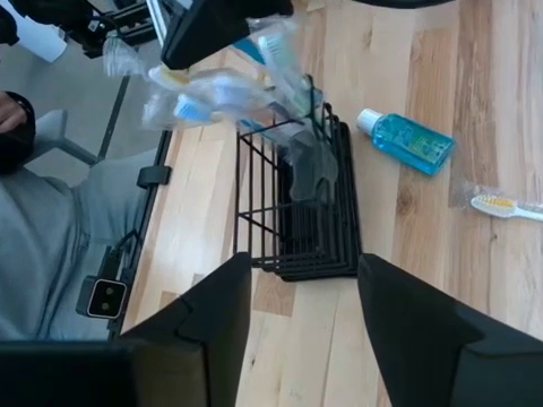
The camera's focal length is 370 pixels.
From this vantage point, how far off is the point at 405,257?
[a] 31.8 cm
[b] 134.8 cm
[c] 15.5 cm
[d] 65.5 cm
a
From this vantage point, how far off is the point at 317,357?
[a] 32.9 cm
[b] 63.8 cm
a
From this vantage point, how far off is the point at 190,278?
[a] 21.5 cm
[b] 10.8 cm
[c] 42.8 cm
c
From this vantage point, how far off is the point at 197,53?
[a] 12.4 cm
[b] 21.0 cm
b
